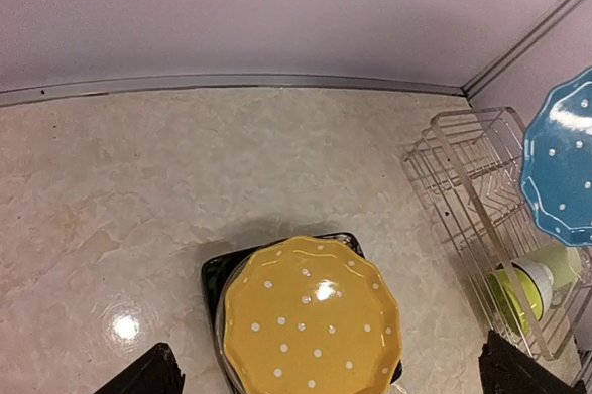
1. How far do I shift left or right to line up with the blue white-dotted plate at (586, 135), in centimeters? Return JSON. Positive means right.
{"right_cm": 27.3}
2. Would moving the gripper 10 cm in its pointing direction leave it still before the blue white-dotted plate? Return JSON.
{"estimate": true}
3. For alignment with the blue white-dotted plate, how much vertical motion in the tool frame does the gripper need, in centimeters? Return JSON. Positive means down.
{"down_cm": -0.4}
